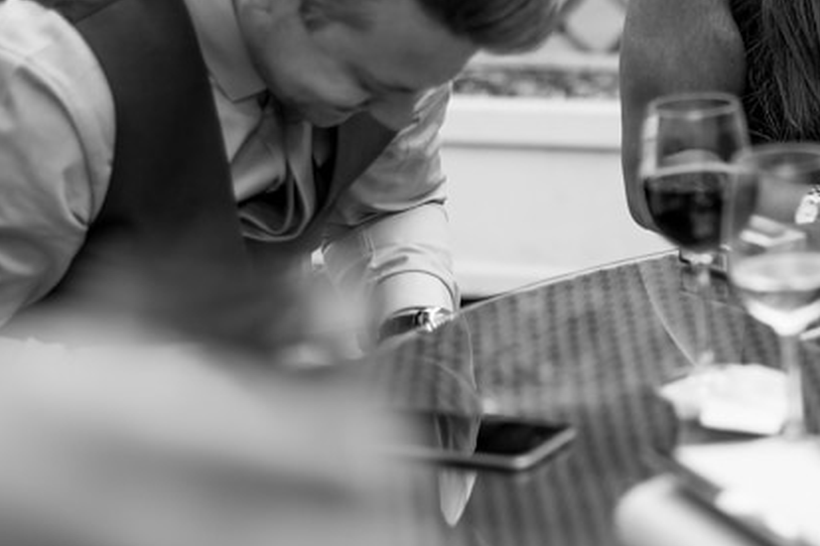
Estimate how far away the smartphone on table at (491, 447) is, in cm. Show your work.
Edges: (409, 423), (574, 438)
Physical size ≈ 12.1 cm
Size in pixels = sqrt((574 - 409)^2 + (438 - 423)^2) = 166 px
Focal length ≈ 1820 px
Distance from the camera = focal length * physical size / size in pixels = 1820 * 12.1 / 166 = 132.7 cm
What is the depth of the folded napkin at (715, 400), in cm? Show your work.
Edges: (660, 396), (789, 396)
Physical size ≈ 9.8 cm
Size in pixels = 789 - 660 = 129 px
Distance from the camera = focal length * physical size / size in pixels = 1820 * 9.8 / 129 = 138.3 cm
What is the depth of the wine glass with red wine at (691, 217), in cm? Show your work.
Edges: (717, 92), (693, 372)
Physical size ≈ 20.9 cm
Size in pixels = sqrt((717 - 693)^2 + (372 - 92)^2) = 281 px
Distance from the camera = focal length * physical size / size in pixels = 1820 * 20.9 / 281 = 135.4 cm
